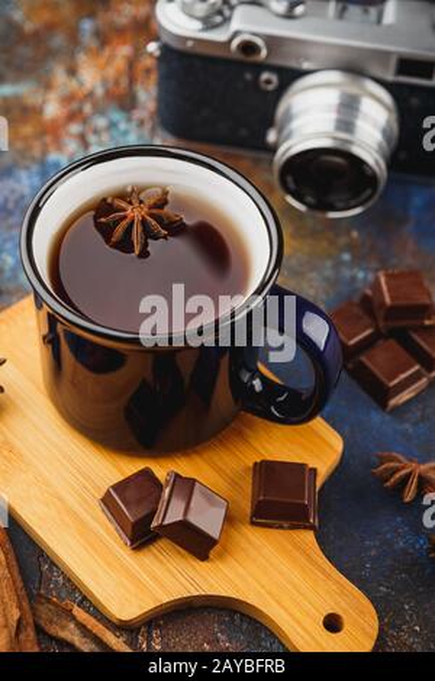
**Question:** I'd like the distance from the camera to the camera lens seen at <334, 142>. Use millimeters.
**Answer:** roughly 529 mm

**Question:** Exceeds 100 mm in width: the mug rim seen at <160, 154>? Yes or no?
**Answer:** no

**Question:** For the second star anise seen at <141, 219>, is its width over 9 mm? Yes or no?
**Answer:** yes

